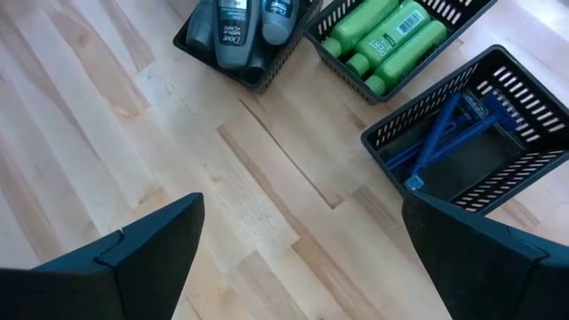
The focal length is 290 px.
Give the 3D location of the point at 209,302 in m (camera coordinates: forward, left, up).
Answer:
(0.298, 0.076, -0.147)

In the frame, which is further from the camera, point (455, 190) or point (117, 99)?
point (117, 99)

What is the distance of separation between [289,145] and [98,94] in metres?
0.258

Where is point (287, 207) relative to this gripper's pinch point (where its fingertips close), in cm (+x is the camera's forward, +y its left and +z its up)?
(19.9, 0.6, -3.1)

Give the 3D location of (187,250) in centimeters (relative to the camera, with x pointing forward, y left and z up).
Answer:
(9.1, 3.0, -2.8)

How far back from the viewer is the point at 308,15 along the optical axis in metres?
0.294

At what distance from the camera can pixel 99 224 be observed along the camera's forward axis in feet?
1.086

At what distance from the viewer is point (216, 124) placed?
1.112 ft

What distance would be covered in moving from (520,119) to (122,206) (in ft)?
1.400

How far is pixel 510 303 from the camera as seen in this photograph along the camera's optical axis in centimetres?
6.4

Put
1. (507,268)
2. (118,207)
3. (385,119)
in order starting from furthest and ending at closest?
(118,207) → (385,119) → (507,268)

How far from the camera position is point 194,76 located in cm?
35.7

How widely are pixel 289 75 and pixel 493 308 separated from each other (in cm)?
30.6

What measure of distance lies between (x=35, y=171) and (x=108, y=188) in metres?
0.107

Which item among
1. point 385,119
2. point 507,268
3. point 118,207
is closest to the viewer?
point 507,268

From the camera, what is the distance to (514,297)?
0.206 ft

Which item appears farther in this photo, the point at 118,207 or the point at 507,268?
the point at 118,207

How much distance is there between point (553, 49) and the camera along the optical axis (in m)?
0.307

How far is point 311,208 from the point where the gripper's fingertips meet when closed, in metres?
0.199

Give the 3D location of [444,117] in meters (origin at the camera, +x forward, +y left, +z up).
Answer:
(0.283, -0.158, 0.042)

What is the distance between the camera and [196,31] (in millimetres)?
285

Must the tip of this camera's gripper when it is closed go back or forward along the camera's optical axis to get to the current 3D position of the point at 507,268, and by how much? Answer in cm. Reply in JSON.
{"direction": "back", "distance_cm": 4.5}

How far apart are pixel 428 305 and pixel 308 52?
11.62 inches

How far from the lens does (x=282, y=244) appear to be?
0.301m

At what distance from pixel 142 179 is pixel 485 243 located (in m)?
0.341

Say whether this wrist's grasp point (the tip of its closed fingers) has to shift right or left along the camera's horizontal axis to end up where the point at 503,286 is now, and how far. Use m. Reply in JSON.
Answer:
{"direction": "right", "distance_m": 0.040}
